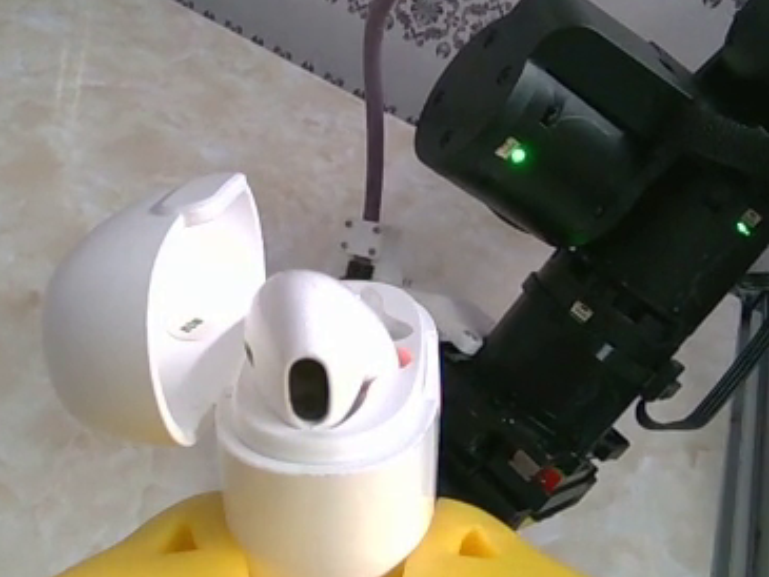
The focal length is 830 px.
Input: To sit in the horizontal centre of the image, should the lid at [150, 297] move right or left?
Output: right
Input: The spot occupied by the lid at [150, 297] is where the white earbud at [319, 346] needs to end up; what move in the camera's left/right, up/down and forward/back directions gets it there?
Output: 1.4 cm to the left / 0.4 cm up / 0.1 cm back
